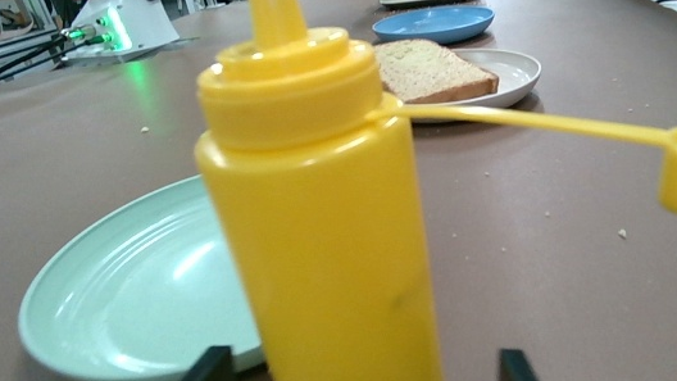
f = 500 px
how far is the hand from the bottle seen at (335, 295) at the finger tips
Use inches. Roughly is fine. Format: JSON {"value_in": 3}
